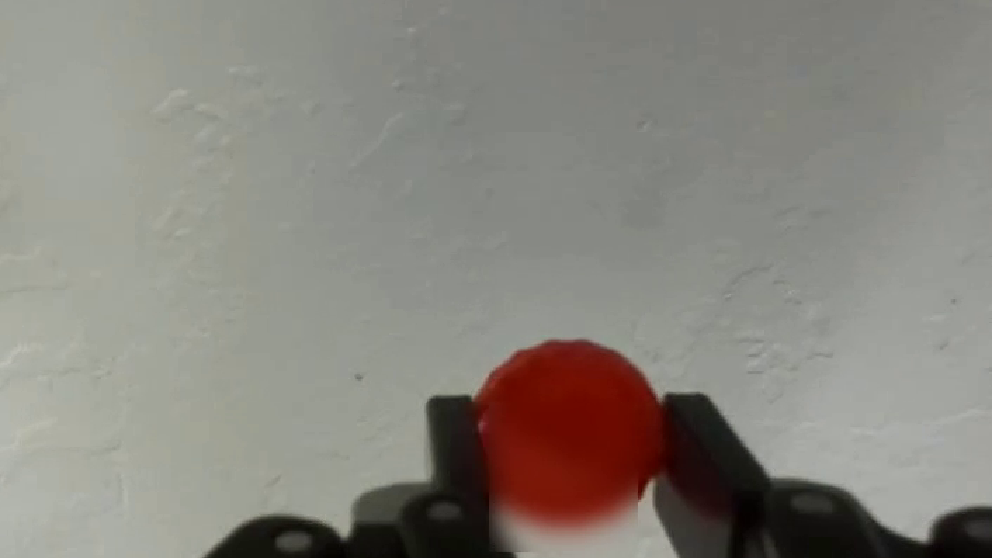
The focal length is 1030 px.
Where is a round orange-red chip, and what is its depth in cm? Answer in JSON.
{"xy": [566, 402], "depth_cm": 15.7}
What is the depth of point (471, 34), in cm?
33.2
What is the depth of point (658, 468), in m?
0.162
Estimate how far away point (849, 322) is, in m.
0.353
